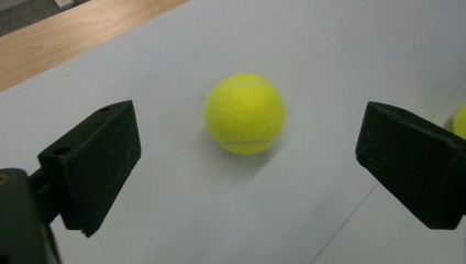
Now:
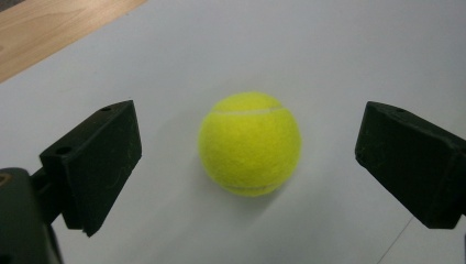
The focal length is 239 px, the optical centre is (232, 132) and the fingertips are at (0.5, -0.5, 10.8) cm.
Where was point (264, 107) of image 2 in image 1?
[256, 80]
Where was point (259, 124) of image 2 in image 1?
[252, 91]
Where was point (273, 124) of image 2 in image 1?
[262, 92]
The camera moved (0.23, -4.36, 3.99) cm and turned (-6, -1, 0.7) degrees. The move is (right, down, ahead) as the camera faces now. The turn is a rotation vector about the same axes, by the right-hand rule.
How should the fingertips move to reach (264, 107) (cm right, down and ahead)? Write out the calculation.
In image 1: (256, 80)
Lens distortion: small
Corrected for the turn = (256, 80) rotated by (6, 1, -0.7) degrees = (260, 53)
Parallax in y = 53 - 107 = -54 px
Pixels from centre = 53 - 132 = -79 px
Depth = (focal length * move down - pixels from centre * move ahead) / parallax = (239 * (-4.36) - (-79) * 3.99) / (-54) = (-1042.04 - (-315.21)) / (-54) = -726.83 / (-54) = 13.5 cm
Right of the camera = (x - centre x) * depth / focal length = (264 - 232) * 13.5 / 239 = 1.8 cm
Down from the camera = (y - centre y) * depth / focal length = (107 - 132) * 13.5 / 239 = -1.4 cm
Offset = (right, down, depth) - fingertips = (1.8, -1.4, 13.5) - (0.5, -0.5, 10.8) = (1.3, -0.9, 2.7) cm
Would closing now pinch that exact spot? no
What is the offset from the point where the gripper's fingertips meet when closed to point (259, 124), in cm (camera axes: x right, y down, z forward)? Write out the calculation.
In image 1: (252, 91)
Lens distortion: small
Corrected for the turn = (252, 91) rotated by (6, 1, -0.7) degrees = (256, 64)
Parallax in y = 64 - 124 = -60 px
Pixels from centre = 64 - 132 = -68 px
Depth = (focal length * move down - pixels from centre * move ahead) / parallax = (239 * (-4.36) - (-68) * 3.99) / (-60) = (-1042.04 - (-271.32)) / (-60) = -770.72 / (-60) = 12.8 cm
Right of the camera = (x - centre x) * depth / focal length = (259 - 232) * 12.8 / 239 = 1.4 cm
Down from the camera = (y - centre y) * depth / focal length = (124 - 132) * 12.8 / 239 = -0.4 cm
Offset = (right, down, depth) - fingertips = (1.4, -0.4, 12.8) - (0.5, -0.5, 10.8) = (0.9, 0.1, 2.0) cm
Would closing now pinch that exact spot? no
